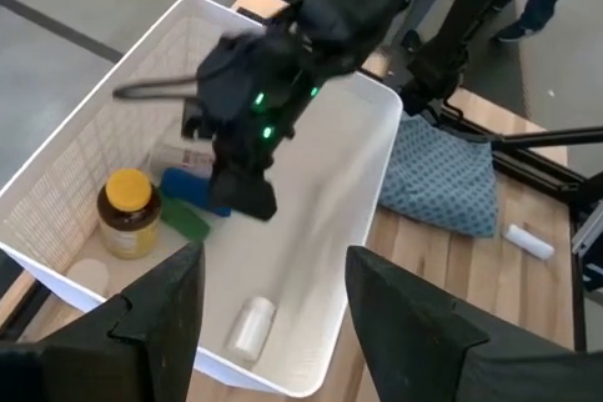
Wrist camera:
Left or right of the claw is the amber bottle at (129, 212)? left
In this picture, how far from the camera is the amber bottle at (129, 212), in meters? about 0.444 m
